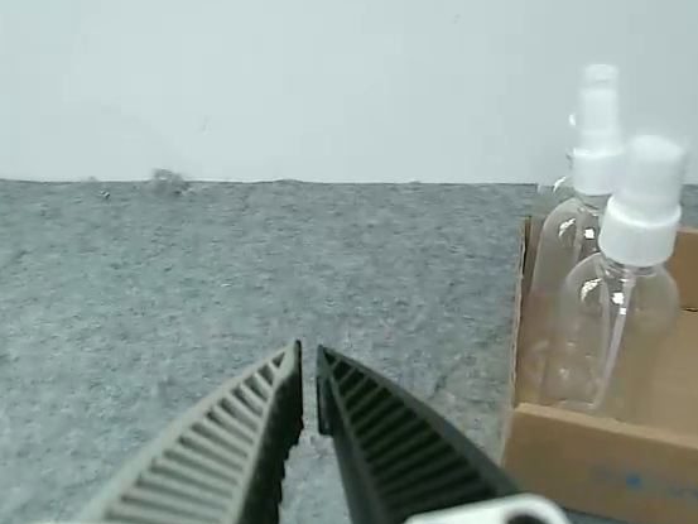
the pale wall @ (277, 56) distance to camera (mm): 399
depth to the spot at pixel (659, 387) (mm): 264
the spot at pixel (47, 207)/the spot at pixel (18, 376) farther from lens: spot at pixel (47, 207)
more distant: the spot at pixel (302, 22) or the spot at pixel (602, 210): spot at pixel (302, 22)
the spot at pixel (24, 272) compared to the spot at pixel (100, 190), nearer: spot at pixel (24, 272)
